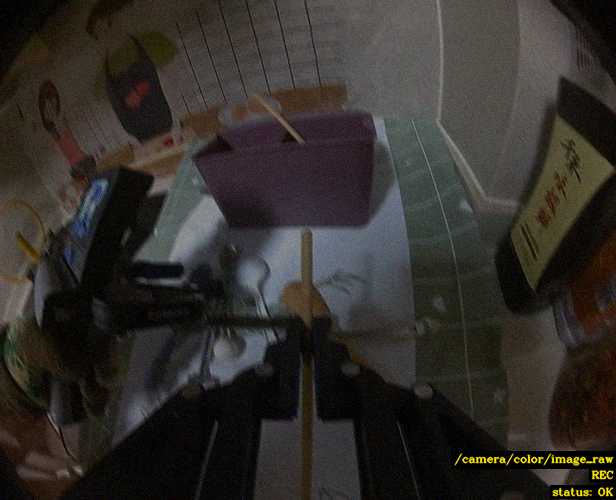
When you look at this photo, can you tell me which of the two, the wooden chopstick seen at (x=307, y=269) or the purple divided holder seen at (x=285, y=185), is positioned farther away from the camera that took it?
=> purple divided holder
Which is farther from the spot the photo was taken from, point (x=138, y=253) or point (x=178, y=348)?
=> point (x=138, y=253)
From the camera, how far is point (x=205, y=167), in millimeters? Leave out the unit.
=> 216
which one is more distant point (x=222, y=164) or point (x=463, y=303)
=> point (x=222, y=164)
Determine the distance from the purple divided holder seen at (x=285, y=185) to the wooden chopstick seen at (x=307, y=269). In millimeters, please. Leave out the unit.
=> 127
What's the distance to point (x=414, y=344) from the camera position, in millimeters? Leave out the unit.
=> 174
